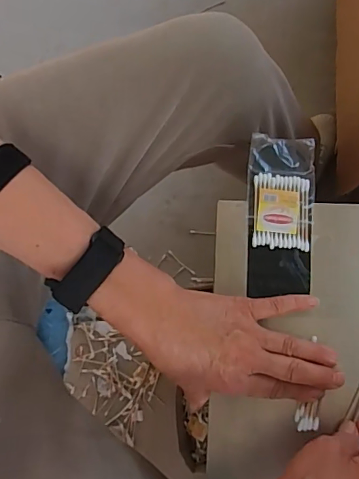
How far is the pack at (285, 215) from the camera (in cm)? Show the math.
Opposite edges: (280, 138), (278, 296)
Physical size: about 15.7 cm
Size in the image = sqrt((280 - 278)^2 + (296 - 138)^2) = 158 px
Focal length: about 460 px
Distance = focal length * physical size / size in the image = 460 * 15.7 / 158 = 45.7 cm
